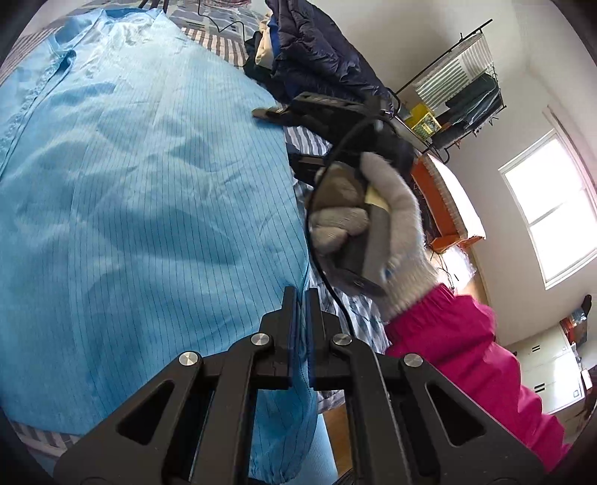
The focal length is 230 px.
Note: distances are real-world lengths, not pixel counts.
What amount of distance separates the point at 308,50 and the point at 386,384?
15.55 inches

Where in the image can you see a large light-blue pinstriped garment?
(142,209)

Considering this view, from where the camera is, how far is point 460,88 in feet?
4.740

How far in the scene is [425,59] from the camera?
57.23 inches

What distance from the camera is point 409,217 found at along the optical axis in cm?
18.8

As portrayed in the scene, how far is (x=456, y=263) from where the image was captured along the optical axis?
156.8 centimetres

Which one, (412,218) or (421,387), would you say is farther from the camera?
(412,218)

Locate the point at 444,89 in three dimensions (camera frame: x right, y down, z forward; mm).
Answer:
(1337, -1354, 1463)

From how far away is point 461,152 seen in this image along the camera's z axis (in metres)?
2.279

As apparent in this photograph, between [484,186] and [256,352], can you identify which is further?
[484,186]

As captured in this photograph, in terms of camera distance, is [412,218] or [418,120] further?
[418,120]

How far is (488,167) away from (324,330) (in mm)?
3119

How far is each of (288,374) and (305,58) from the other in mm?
381

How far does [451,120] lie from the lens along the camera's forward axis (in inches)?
67.54

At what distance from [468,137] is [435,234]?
6.213 ft

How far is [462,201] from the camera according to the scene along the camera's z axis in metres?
1.507

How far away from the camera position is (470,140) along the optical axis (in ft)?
6.998

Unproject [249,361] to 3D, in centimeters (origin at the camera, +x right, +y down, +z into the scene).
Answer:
(-1.7, 4.2, 6.7)

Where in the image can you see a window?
[552, 209]
